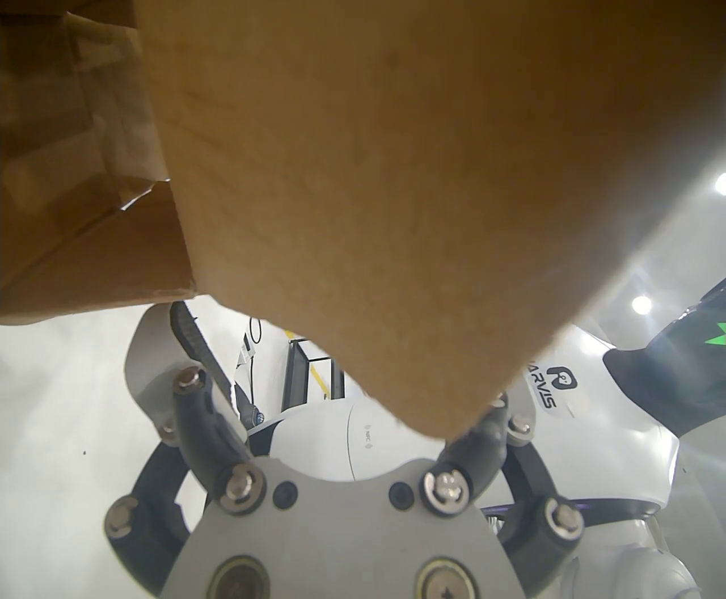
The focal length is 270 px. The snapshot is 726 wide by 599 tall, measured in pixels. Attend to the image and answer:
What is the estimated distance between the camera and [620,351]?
364 millimetres

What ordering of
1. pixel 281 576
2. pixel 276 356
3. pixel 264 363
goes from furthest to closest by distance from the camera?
pixel 276 356 → pixel 264 363 → pixel 281 576

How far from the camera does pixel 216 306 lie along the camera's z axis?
17.04 inches

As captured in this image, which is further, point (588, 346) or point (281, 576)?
point (588, 346)

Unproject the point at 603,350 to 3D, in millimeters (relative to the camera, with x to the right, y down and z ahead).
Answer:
(364, 66, 366)

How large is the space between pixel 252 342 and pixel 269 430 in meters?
1.181

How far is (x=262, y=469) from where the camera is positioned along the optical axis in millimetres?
60

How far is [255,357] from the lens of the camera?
1.747 metres

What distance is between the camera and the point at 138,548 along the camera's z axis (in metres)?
0.053

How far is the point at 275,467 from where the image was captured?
6.1 cm

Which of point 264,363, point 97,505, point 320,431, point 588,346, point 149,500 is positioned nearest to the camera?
point 149,500

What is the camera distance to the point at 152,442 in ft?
0.887

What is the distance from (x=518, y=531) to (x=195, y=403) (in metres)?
0.086

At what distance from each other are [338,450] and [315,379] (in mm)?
2448

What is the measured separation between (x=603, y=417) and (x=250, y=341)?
5.549 ft

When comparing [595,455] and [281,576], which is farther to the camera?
[595,455]

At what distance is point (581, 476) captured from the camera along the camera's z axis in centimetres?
28.6

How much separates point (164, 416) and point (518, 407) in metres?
0.104

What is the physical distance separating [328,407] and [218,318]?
0.274m

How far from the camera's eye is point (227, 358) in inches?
17.48

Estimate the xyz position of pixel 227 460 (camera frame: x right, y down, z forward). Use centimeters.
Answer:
(-2.8, 3.7, 6.3)

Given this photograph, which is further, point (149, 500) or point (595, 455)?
point (595, 455)

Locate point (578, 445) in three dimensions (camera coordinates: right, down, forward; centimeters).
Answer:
(26.6, 16.2, 29.5)
